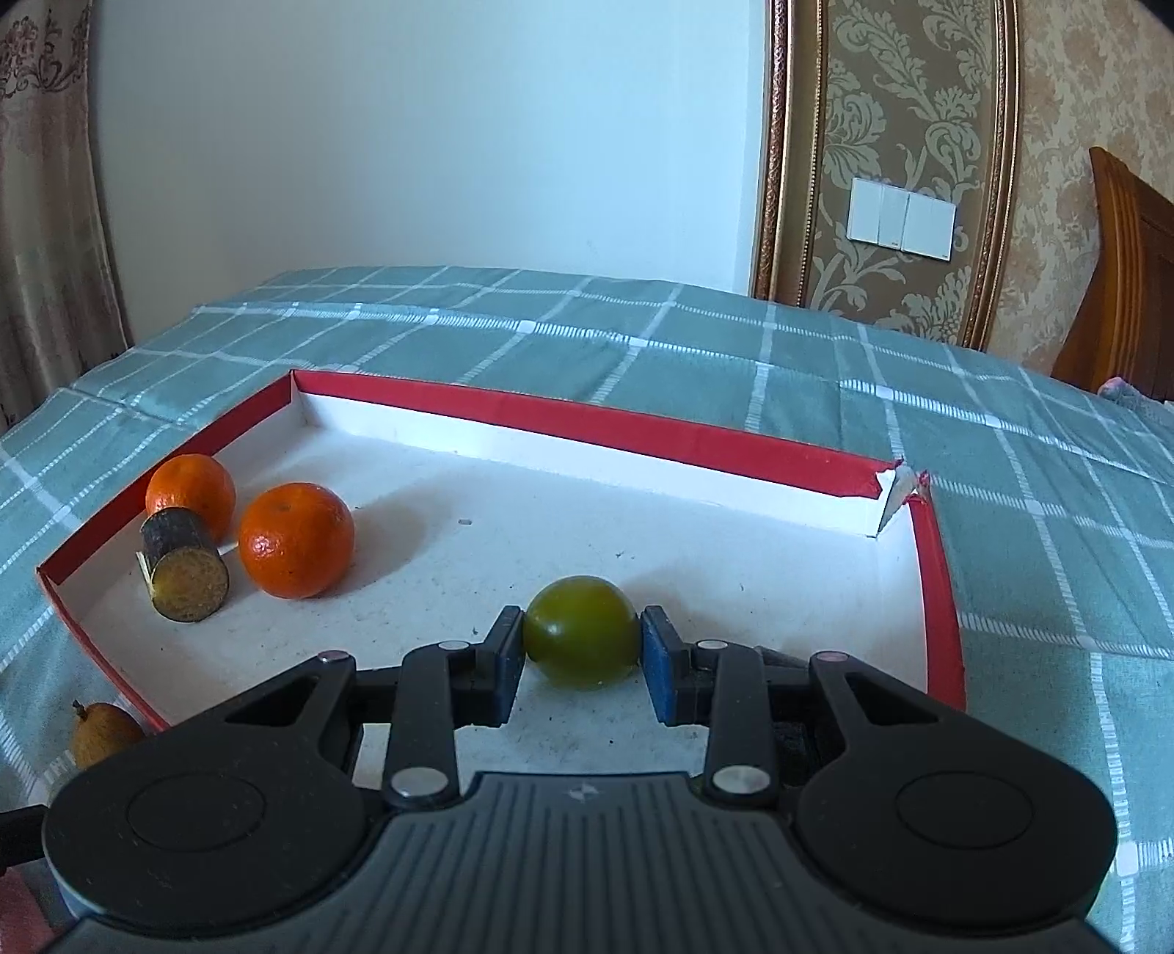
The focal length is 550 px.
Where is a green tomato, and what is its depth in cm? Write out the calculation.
Position in the image: (582, 629)
Endpoints: (581, 575), (581, 688)
Size in the image = 688 − 575 = 113 px
Real size ≈ 2.9 cm
Depth = focal length × real size ÷ size in the image = 550 × 2.9 ÷ 113 = 14.1 cm
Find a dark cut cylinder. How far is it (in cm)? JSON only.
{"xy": [183, 577], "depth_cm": 15.9}
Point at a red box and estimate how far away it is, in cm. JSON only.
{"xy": [734, 439], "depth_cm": 21.8}
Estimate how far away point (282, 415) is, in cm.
27.4
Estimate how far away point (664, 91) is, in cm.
61.3
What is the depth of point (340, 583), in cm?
19.2
